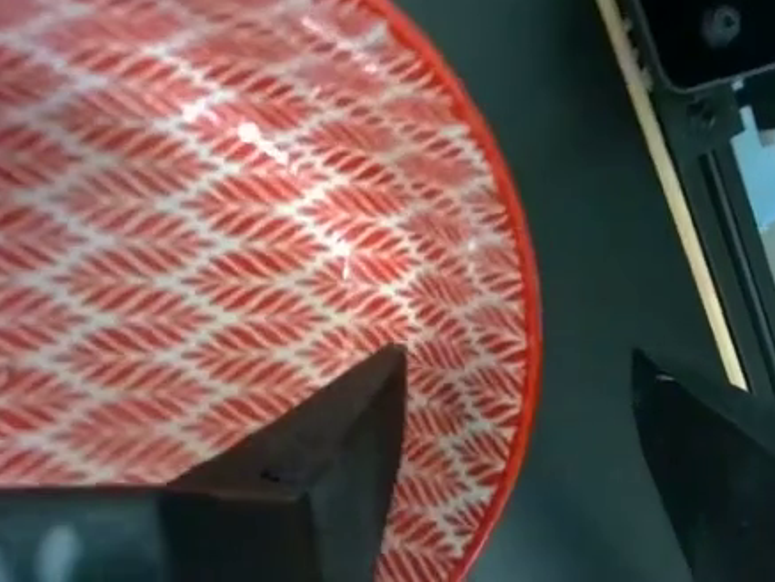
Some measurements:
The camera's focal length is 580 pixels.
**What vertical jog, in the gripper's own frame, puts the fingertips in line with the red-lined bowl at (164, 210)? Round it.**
up: 3 centimeters

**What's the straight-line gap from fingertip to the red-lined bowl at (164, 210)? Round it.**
around 8 centimeters

